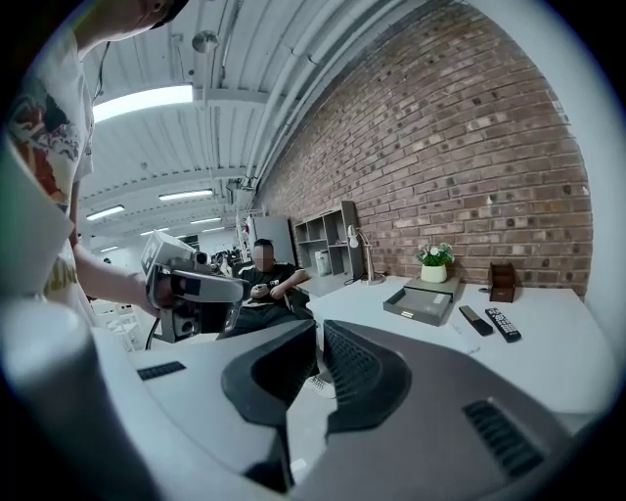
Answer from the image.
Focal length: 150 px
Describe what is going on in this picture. A wide-angle view from a gripper shows an indoor workspace with a white table holding a potted plant, a lamp, a grey open box and two remote controls. One person stands at the left beside a handheld gripper device, while another sits in the background. Long lights hang from the ceiling, and grey shelves stand near the wall.
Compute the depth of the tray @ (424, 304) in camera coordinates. ~20.5 in
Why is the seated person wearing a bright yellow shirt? The seated person's shirt is actually black, not bright yellow.
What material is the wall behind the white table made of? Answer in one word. Brick
